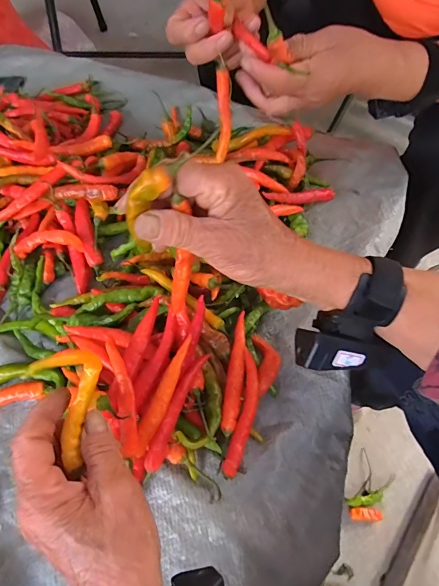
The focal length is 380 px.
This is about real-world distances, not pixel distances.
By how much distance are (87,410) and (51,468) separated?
0.130 feet

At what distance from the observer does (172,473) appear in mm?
332

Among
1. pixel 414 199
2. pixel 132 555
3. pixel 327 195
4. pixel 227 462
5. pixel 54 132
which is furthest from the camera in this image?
pixel 414 199

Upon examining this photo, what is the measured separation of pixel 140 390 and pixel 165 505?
0.101m

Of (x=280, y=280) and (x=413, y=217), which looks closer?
(x=280, y=280)

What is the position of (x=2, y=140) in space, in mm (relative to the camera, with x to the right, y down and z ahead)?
(-261, -182, 458)

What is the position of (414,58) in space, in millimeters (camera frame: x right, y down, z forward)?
(198, -238, 388)

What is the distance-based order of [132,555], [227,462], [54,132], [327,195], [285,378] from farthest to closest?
[54,132]
[327,195]
[285,378]
[227,462]
[132,555]

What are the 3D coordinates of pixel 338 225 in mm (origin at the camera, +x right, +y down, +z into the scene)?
(140, -79, 451)

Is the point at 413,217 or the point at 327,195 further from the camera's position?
the point at 413,217

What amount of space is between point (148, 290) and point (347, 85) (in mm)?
285

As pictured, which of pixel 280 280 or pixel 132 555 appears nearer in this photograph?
pixel 132 555

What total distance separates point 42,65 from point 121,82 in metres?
0.189

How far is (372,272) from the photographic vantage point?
26.4 centimetres

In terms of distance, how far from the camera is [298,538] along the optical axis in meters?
0.303

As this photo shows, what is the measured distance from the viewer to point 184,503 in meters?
0.320

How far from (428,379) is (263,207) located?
0.596 feet

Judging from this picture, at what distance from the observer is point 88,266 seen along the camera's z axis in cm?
43.1

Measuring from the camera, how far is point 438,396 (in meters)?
0.289

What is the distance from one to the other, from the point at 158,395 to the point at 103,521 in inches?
4.21

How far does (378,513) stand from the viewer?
66.2 centimetres

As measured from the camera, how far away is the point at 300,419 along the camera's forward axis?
0.343m

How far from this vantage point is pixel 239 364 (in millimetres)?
345
